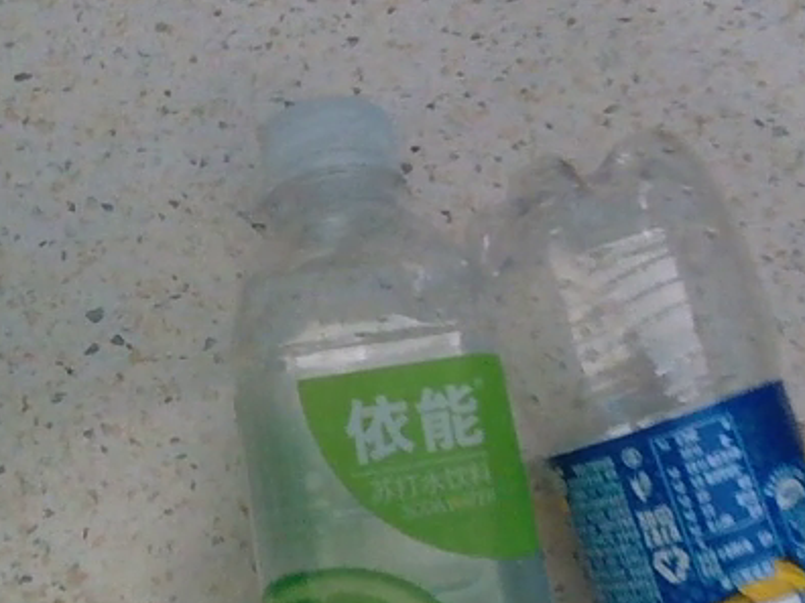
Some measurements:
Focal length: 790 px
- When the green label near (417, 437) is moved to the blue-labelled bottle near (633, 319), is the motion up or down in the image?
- up
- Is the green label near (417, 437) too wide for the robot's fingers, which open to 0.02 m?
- yes
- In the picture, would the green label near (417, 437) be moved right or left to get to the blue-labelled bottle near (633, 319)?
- right
